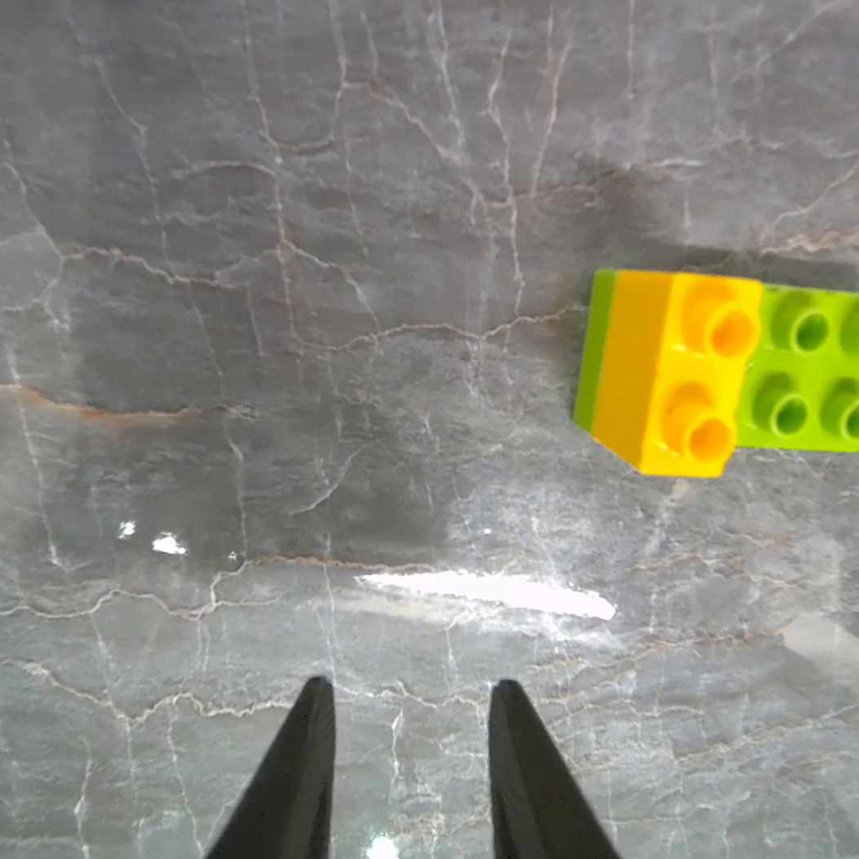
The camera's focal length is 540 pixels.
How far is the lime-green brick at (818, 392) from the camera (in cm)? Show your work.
Physical size ≈ 3.1 cm
Opposite edges: (811, 449), (831, 292)
Size in the image = √((831 - 811)² + (449 - 292)²) = 158 px
Depth = focal length · physical size / size in the image = 540 · 3.1 / 158 = 10.6 cm
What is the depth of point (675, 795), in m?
0.149
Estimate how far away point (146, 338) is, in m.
0.105
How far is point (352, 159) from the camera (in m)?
0.102
